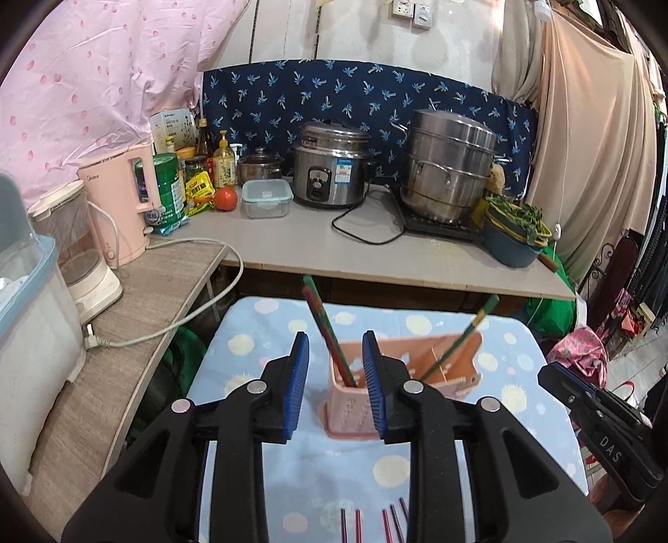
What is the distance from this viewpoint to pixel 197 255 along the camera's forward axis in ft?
1.617

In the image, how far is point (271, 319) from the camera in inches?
18.41

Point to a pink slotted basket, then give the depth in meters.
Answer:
(351, 414), 0.250 meters

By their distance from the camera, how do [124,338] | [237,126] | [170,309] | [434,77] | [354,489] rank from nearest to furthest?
[354,489] → [124,338] → [170,309] → [434,77] → [237,126]

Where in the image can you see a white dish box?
(29, 334)

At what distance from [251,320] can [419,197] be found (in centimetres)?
56.9

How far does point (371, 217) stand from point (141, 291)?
2.210ft

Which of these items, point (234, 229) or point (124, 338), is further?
point (234, 229)

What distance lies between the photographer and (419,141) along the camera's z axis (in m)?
0.631

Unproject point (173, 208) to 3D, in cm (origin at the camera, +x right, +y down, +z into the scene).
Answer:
(-43.8, -17.0, 58.5)

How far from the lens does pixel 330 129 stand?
2.179ft

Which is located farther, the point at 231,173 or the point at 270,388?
the point at 231,173

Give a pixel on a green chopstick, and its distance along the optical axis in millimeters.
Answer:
(330, 330), 233 millimeters

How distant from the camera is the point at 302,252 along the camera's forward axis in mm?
595

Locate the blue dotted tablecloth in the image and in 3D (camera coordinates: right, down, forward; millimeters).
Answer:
(514, 401), at (317, 231, 328)

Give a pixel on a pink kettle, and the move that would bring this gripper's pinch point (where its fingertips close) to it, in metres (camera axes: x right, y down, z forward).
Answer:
(121, 201), offset (-0.447, -0.181, 0.254)

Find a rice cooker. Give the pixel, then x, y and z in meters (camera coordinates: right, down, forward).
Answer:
[330, 167], at (-0.013, -0.301, 0.708)

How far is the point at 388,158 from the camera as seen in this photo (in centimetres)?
98.4

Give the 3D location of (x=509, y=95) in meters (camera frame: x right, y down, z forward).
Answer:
(0.784, -0.784, 0.742)

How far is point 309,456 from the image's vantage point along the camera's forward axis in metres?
0.269

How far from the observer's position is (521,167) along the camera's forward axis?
80.5 cm

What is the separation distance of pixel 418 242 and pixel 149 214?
2.479ft

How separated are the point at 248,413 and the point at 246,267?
22.85 inches
